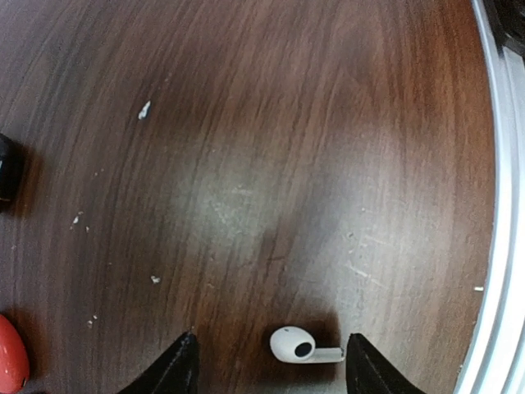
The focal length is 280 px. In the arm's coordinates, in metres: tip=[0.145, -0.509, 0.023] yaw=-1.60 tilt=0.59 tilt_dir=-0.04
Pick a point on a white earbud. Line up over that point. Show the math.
White earbud: pixel (292, 345)
Going straight down, the gripper lands at: (272, 341)
Gap right in the picture ~ 0.008 m
Gap up in the picture ~ -0.001 m
Picture right, in the arm's axes = (cos(yaw), sin(yaw)) = (cos(-1.60), sin(-1.60)) = (-0.029, -1.000)
Picture up, in the arm's axes = (-sin(yaw), cos(yaw)) = (1.000, -0.029)
Move = gap right * picture right + gap up * picture up = 0.008 * (-0.029, -1.000) + (-0.001) * (1.000, -0.029) = (-0.001, -0.008) m
New position = tip + move = (0.145, -0.509) + (-0.001, -0.008) = (0.144, -0.517) m
Distance to move = sqrt((-0.001)**2 + (-0.008)**2) = 0.008 m
Lined up before the move (within 0.02 m)? 0.008 < 0.02, so yes
